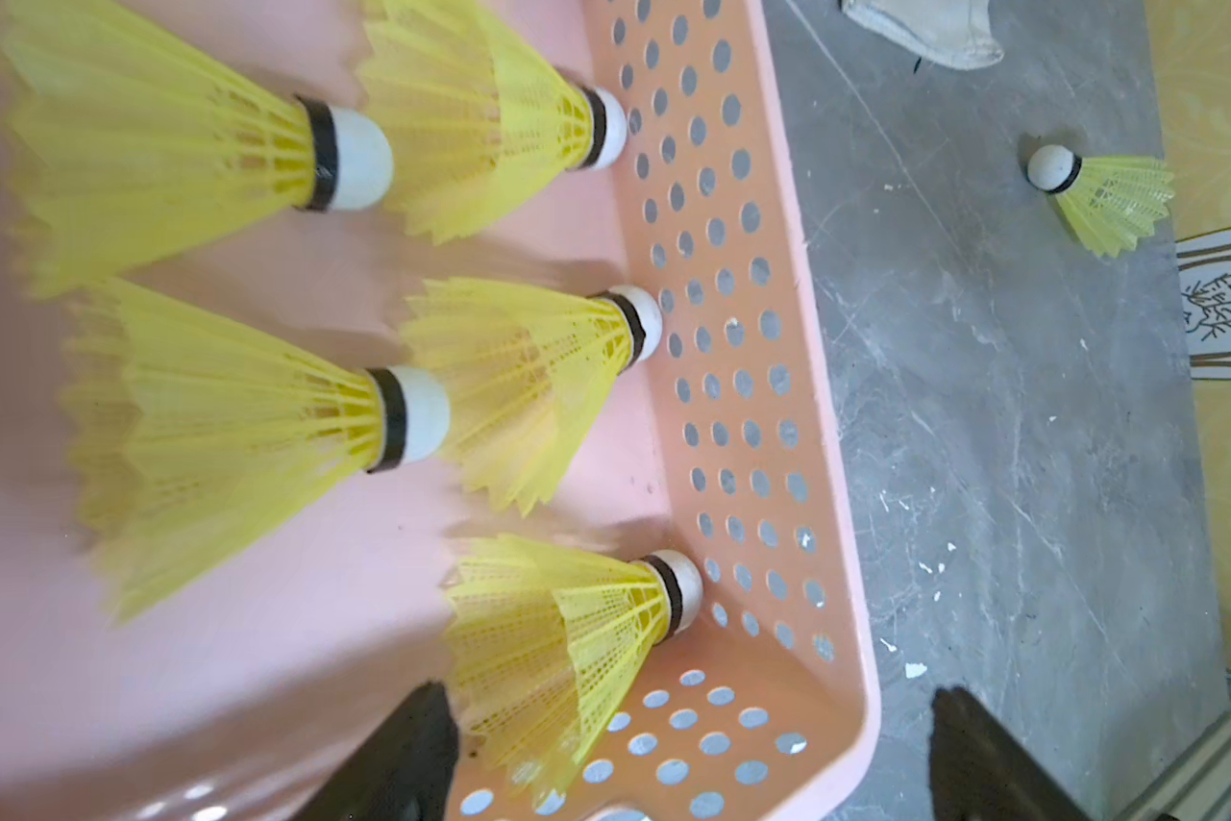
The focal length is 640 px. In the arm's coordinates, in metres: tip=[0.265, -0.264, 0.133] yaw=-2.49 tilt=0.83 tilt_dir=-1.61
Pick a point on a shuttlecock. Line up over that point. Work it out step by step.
Shuttlecock: at (555, 630)
Spot straight below the gripper: (447, 586)
Error right in the picture ≈ 0.020 m
Error up in the picture ≈ -0.008 m
Picture right, in the arm's axes = (cos(yaw), sin(yaw)) = (cos(-2.49), sin(-2.49)) = (-0.795, -0.606)
Picture up, in the arm's axes = (-sin(yaw), cos(yaw)) = (0.606, -0.795)
Move = error right · picture right + error up · picture up = 0.020 · (-0.795, -0.606) + (-0.008) · (0.606, -0.795) = (-0.021, -0.006) m
New position = tip + move = (0.265, -0.264) + (-0.021, -0.006) = (0.244, -0.270) m
Length of the move = √((-0.021)² + (-0.006)²) = 0.022 m
Lined up already (within 0.02 m)? 0.022 ≥ 0.02, so no
